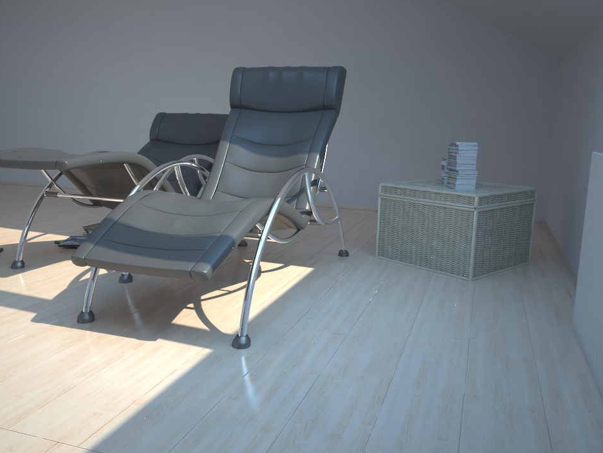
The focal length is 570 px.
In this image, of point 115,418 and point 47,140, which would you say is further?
point 47,140

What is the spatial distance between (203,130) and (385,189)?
5.15ft

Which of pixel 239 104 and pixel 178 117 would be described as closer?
pixel 239 104

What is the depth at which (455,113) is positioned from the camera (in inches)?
219

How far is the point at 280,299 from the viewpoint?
2.91 m

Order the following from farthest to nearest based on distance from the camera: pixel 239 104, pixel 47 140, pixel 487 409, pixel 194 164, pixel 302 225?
pixel 47 140
pixel 239 104
pixel 194 164
pixel 302 225
pixel 487 409

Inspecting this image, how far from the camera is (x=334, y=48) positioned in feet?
19.1

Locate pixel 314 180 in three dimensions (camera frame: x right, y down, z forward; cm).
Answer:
(7, -26, 324)

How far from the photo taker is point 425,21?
5.50m

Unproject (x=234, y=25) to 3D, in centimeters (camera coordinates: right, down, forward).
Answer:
(-73, -217, 611)

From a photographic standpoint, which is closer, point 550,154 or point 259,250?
point 259,250

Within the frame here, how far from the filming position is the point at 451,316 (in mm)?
2716

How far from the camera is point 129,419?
171cm

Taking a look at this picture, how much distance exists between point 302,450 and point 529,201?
106 inches

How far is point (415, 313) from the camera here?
2747mm

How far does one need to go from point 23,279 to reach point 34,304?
48cm

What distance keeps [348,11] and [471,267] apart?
3425 millimetres

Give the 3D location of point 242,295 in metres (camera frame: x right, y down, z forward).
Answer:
(-0.31, 0.36, 2.95)

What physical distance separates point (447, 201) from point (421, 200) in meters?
0.19

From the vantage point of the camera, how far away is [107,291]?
295cm

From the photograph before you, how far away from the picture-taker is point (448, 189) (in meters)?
3.57

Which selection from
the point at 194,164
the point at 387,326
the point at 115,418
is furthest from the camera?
the point at 194,164

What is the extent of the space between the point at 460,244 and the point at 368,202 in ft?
8.63
